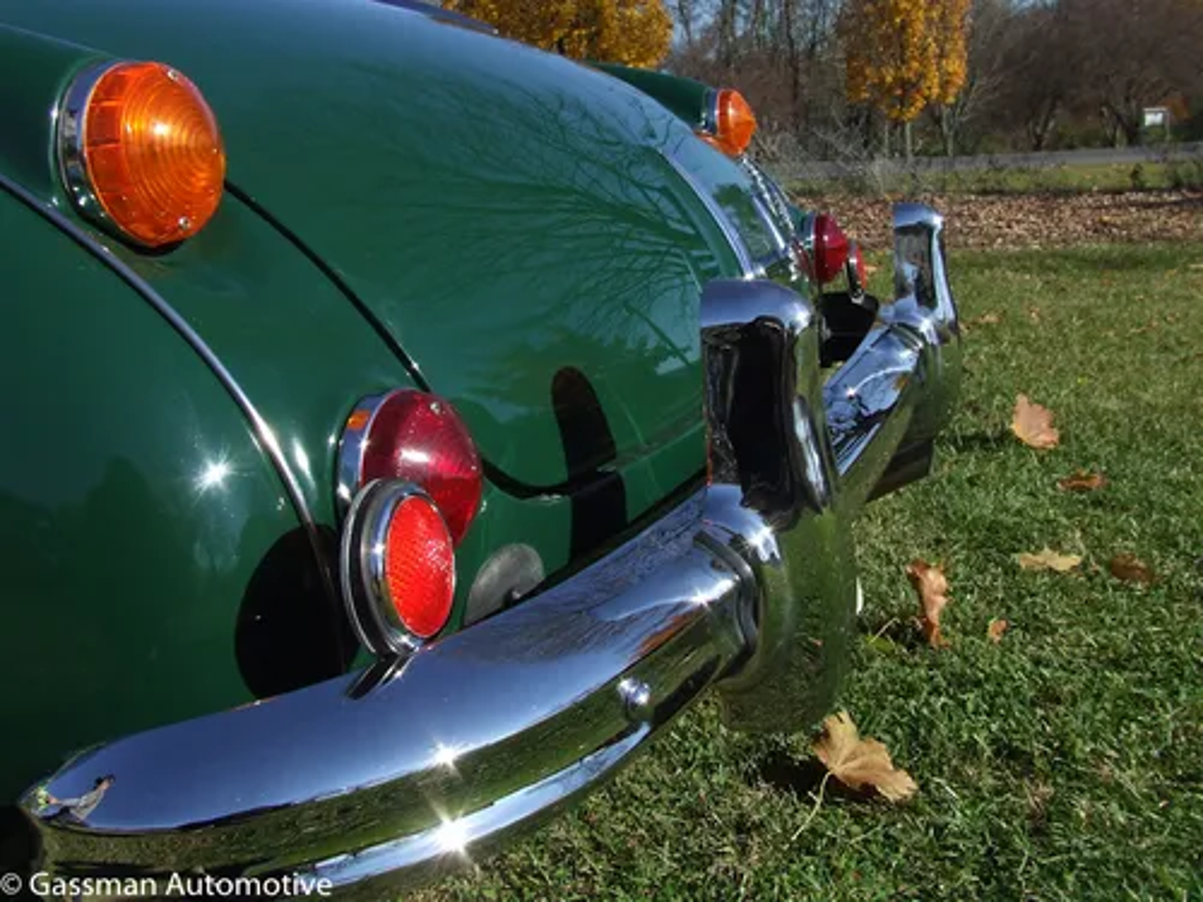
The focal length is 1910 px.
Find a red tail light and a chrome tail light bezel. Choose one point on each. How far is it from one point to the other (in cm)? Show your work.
Red tail light: pixel (395, 568), depth ≈ 80.8 cm
Chrome tail light bezel: pixel (374, 566), depth ≈ 79.2 cm
Gap across the image ≈ 0.8 cm
Depth gap = 80.8 - 79.2 = 1.6 cm
Distance = √(gap across the image² + depth gap²) = √(0.8² + 1.6²) = 1.8 cm
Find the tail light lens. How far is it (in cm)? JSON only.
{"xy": [143, 152], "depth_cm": 82.4}
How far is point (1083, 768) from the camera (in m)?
1.083
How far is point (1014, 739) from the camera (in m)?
1.123
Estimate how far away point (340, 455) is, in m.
0.844
